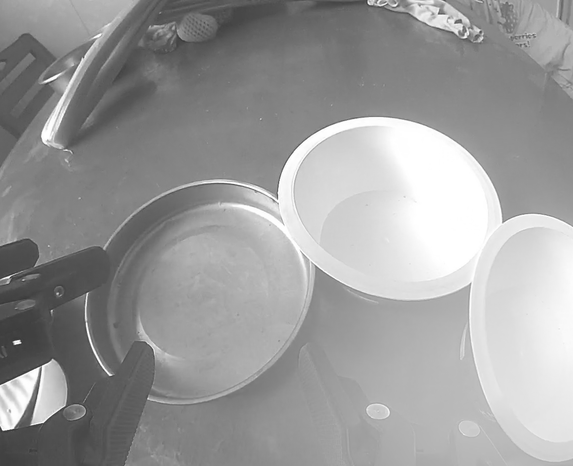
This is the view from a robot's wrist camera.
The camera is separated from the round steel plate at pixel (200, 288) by 17 centimeters.
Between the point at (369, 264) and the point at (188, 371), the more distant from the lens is the point at (369, 264).
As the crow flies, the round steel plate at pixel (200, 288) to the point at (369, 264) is 10 centimeters.
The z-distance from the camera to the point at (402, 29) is 37 centimeters.
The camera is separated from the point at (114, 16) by 83 centimeters.
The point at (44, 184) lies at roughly 29 centimeters from the camera.
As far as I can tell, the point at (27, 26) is 74 centimeters from the camera.
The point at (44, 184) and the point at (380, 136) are 34 centimeters apart.
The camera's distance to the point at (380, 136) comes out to 17 centimeters.
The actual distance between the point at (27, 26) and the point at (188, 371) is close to 139 centimeters.
